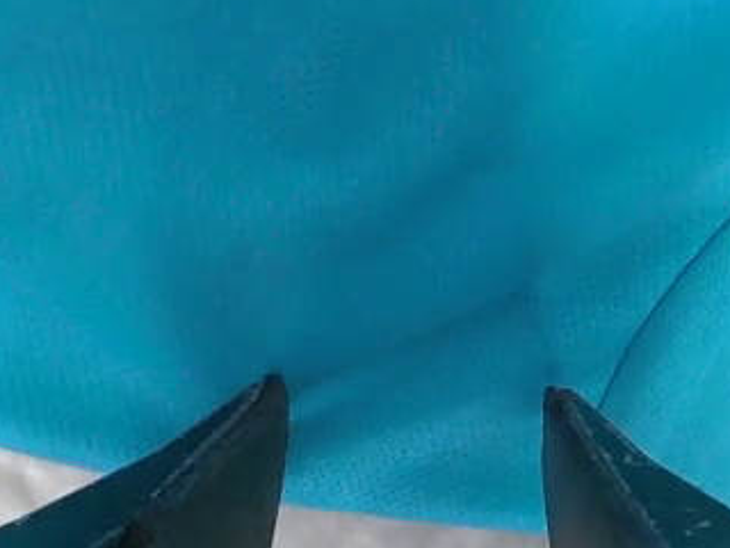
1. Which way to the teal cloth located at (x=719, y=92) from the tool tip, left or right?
right
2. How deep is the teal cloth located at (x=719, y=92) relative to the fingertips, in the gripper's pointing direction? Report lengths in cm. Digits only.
2.9
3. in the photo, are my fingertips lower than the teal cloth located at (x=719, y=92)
yes
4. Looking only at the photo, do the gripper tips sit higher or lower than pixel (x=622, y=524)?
higher
